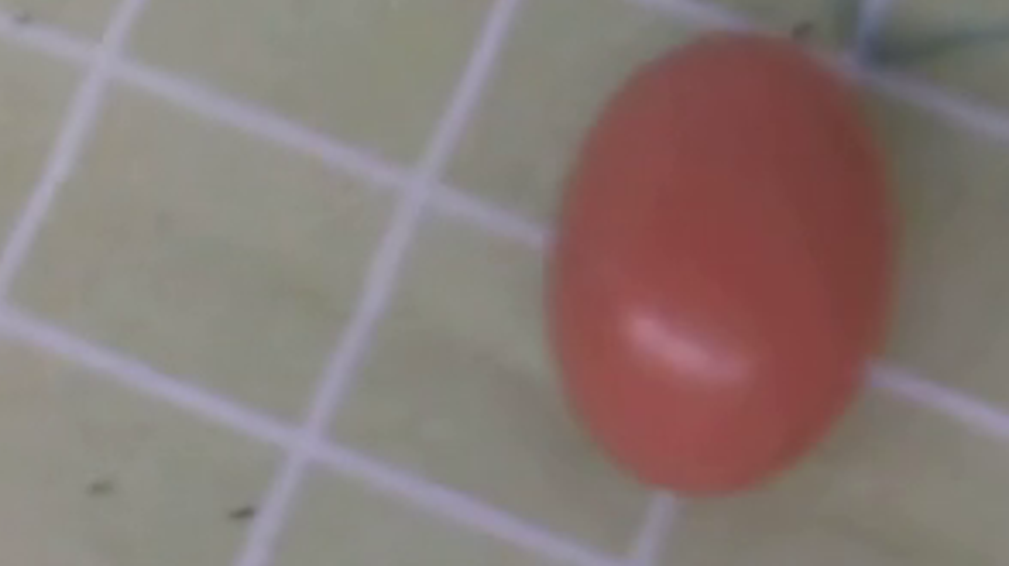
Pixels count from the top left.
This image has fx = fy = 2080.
In reality, the egg seen at 718,255 is 0.041 metres wide.
